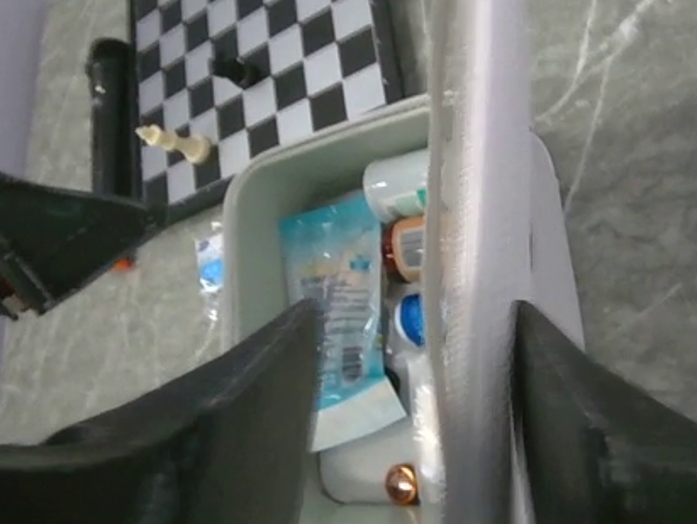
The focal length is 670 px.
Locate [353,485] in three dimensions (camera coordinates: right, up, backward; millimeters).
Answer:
(5, -163, -496)

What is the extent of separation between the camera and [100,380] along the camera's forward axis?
2.324 ft

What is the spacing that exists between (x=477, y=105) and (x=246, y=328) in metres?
0.373

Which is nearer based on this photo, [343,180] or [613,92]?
[613,92]

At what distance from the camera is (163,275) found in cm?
66.7

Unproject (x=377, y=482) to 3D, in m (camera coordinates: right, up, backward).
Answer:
(0.021, -0.157, -0.483)

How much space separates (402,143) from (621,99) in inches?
5.71

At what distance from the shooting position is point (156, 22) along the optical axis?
27.43 inches

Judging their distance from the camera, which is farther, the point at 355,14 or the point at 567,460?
the point at 355,14

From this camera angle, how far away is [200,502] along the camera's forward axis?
80mm

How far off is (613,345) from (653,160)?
0.380 feet

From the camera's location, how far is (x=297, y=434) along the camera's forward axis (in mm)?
128

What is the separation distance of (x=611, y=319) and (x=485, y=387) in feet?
0.976

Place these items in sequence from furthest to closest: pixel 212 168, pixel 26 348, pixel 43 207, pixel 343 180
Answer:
1. pixel 26 348
2. pixel 212 168
3. pixel 343 180
4. pixel 43 207

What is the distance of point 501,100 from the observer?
0.133 meters

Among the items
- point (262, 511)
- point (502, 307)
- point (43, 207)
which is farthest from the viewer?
point (43, 207)

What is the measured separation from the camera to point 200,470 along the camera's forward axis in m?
0.080

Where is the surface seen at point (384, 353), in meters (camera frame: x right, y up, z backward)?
(0.026, -0.063, -0.468)

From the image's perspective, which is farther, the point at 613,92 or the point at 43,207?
the point at 613,92

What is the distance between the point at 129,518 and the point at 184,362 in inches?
23.10

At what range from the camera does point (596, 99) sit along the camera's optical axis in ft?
1.353

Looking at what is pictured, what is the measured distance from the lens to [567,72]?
42.7cm

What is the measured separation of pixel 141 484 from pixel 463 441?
0.235 feet
